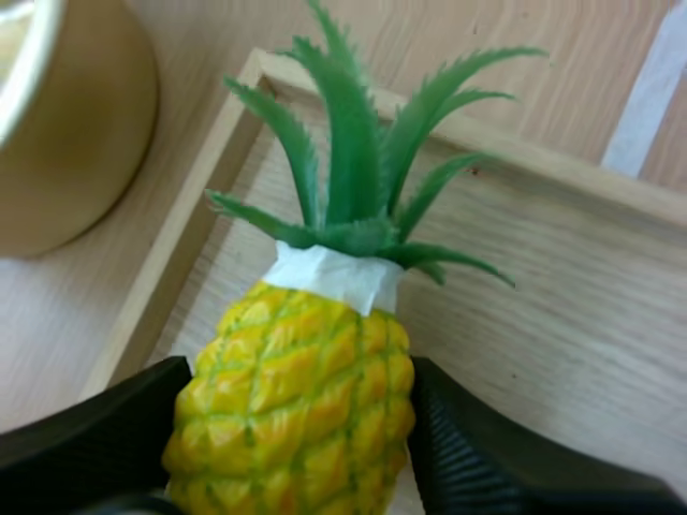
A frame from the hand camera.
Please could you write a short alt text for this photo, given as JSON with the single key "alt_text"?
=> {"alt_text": "A toy pineapple with green leaves held between black gripper fingers above a shallow wooden tray"}
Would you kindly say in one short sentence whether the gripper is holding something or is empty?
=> The gripper is holding something between its black fingers.
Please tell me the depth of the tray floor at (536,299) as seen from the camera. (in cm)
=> approximately 13.2cm
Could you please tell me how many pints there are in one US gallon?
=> Eight pints
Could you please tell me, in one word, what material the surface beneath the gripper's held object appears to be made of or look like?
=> Wood
